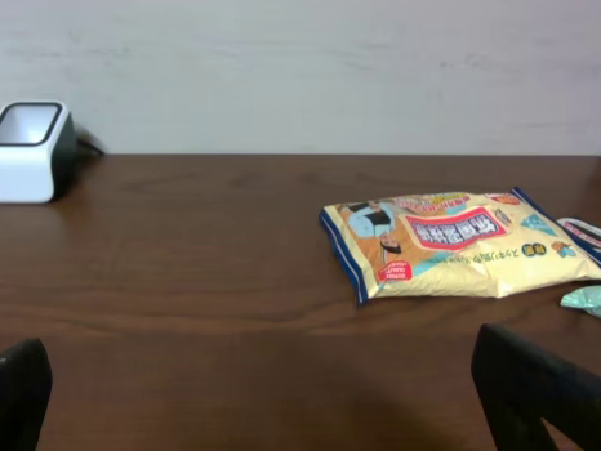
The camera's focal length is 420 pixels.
The yellow snack packet — how long is it? approx. 21.0 cm
Give the depth of the yellow snack packet relative to the camera. approx. 36.7 cm
How far is the yellow snack packet seen at column 458, row 244 located from the white barcode scanner seen at column 26, row 150? approx. 44.7 cm
